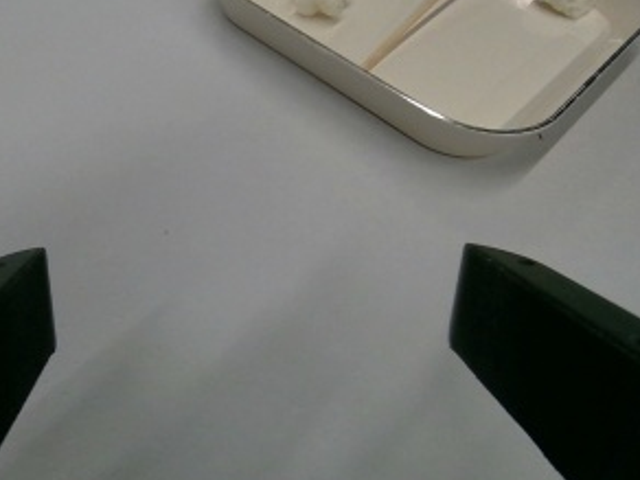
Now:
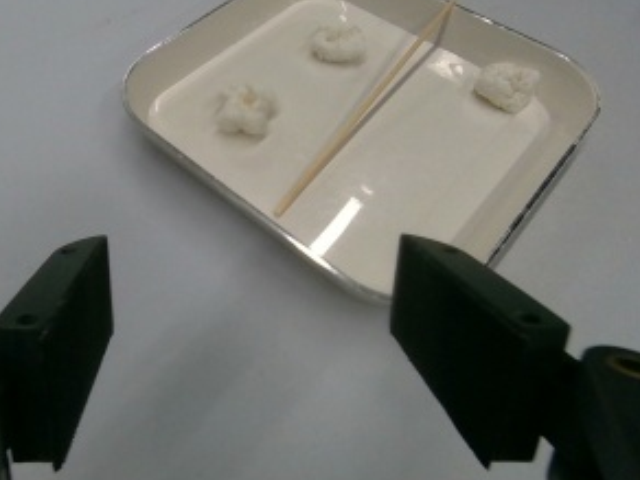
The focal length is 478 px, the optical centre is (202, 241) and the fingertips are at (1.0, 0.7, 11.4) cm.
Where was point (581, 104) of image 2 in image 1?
[636, 11]
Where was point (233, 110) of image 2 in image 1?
out of view
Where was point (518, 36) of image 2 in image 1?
out of view
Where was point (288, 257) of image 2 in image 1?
[382, 127]
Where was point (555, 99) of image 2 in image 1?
[615, 7]
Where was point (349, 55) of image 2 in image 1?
out of view
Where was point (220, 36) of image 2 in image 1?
out of view
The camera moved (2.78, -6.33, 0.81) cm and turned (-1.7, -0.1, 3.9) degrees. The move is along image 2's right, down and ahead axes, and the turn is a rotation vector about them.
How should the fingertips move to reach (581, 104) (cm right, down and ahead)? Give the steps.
In image 1: (636, 11)
Lens distortion: small
Without the rotation = (636, 11) rotated by (1.7, 0.1, -3.9) degrees = (627, -37)
Disparity in y = -37 - 104 = -141 px
Pixels from centre = -37 - 241 = -278 px
Depth = (focal length * move down - pixels from centre * move ahead) / disparity = (478 * (-6.33) - (-278) * 0.81) / (-141) = (-3025.74 - (-225.18)) / (-141) = -2800.56 / (-141) = 19.9 cm
Right of the camera ≈ 16.0 cm
Down from the camera ≈ -5.8 cm
Offset = (right, down, depth) - fingertips = (16.0, -5.8, 19.9) - (1.0, 0.7, 11.4) = (15.0, -6.5, 8.5) cm
Would the fingertips close on that exact spot? no
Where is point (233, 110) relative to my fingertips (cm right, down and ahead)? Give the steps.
In image 1: out of view, so can't triangulate
Depth ≈ 18.8 cm
Right of the camera = (x - centre x) * depth / focal length = (233 - 202) * 18.8 / 478 = 1.2 cm
Down from the camera = (y - centre y) * depth / focal length = (110 - 241) * 18.8 / 478 = -5.2 cm
Offset = (right, down, depth) - fingertips = (1.2, -5.2, 18.8) - (1.0, 0.7, 11.4) = (0.2, -5.9, 7.4) cm
Would the fingertips close on that exact spot? no
